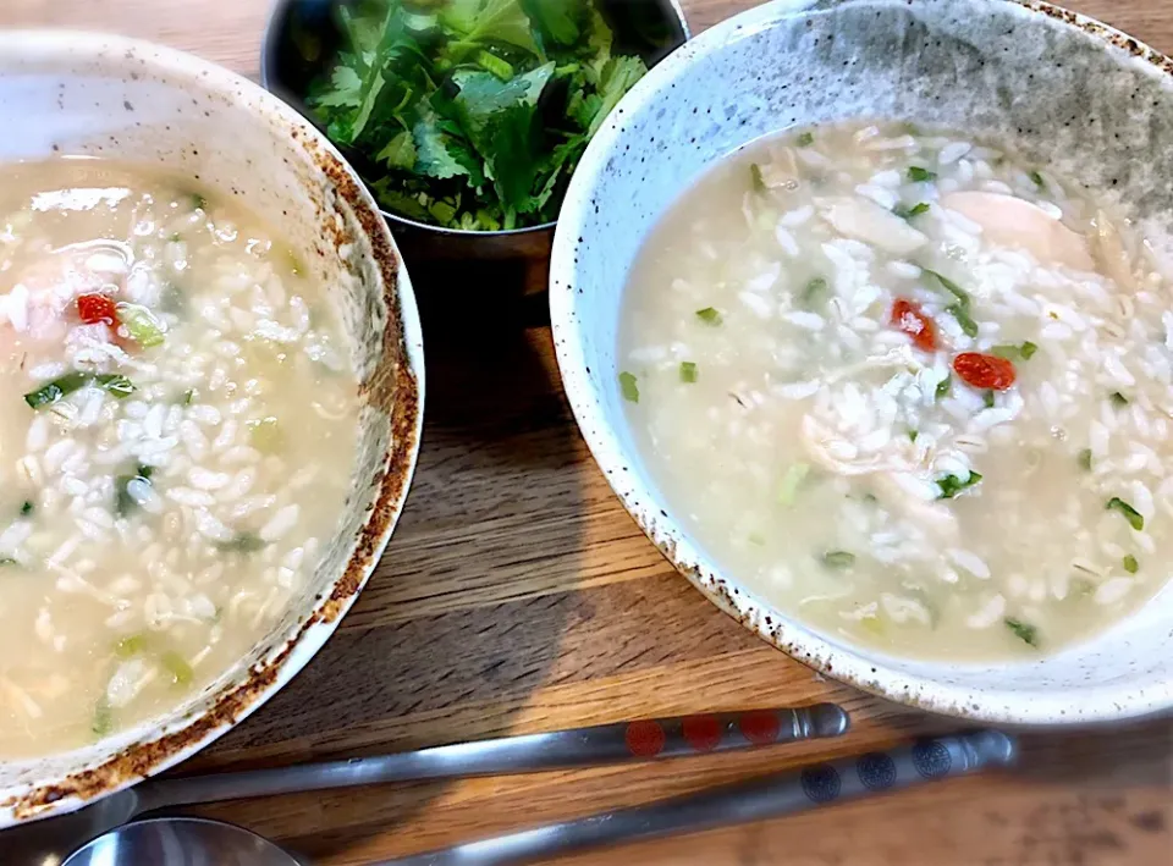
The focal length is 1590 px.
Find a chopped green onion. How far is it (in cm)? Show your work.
Pixel: (75, 385)
Edge pixels: (25, 395), (130, 380)
Span in the image = sqrt((130 - 25)**2 + (395 - 380)**2) = 106 px
True span ~ 2.4 cm
Distance = focal length * true span / span in the image = 1590 * 2.4 / 106 = 36.0 cm
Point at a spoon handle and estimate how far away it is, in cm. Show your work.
Pixel: (518, 753)
Edge pixels: (137, 792), (846, 718)
Span in the image = sqrt((846 - 137)**2 + (792 - 718)**2) = 713 px
True span ~ 16.2 cm
Distance = focal length * true span / span in the image = 1590 * 16.2 / 713 = 36.1 cm
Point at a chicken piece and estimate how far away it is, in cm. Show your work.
Pixel: (1023, 227)
Edge pixels: (945, 196), (1095, 263)
Span in the image = sqrt((1095 - 945)**2 + (263 - 196)**2) = 164 px
True span ~ 4.1 cm
Distance = focal length * true span / span in the image = 1590 * 4.1 / 164 = 39.7 cm
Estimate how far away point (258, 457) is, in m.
0.35
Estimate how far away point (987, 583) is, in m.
0.35
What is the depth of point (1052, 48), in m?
0.39
